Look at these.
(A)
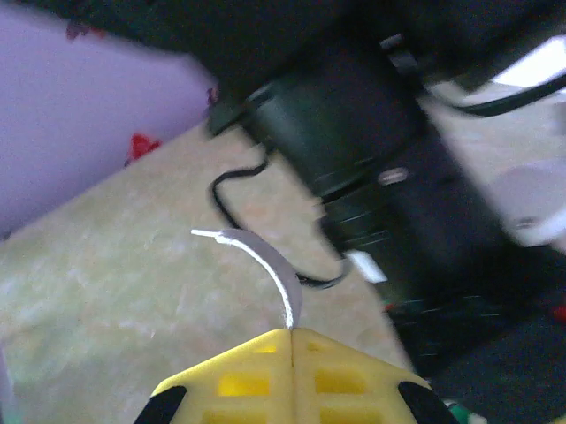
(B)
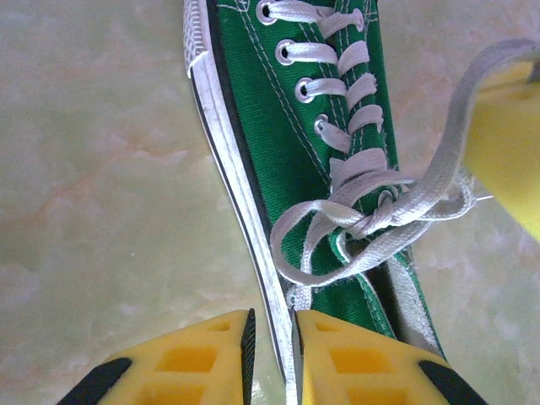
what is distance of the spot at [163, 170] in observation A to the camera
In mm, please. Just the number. 521
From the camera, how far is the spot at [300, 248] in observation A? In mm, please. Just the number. 362
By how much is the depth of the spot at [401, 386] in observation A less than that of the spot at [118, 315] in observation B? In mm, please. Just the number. 64
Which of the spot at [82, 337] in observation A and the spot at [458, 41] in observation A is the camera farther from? spot at [82, 337] in observation A
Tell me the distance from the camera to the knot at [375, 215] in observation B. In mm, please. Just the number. 105
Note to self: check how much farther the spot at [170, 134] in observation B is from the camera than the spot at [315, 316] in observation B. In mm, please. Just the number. 59
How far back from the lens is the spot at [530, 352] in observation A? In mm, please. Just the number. 102
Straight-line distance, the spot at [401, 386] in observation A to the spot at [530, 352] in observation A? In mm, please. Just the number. 66
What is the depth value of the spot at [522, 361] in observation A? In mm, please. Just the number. 105
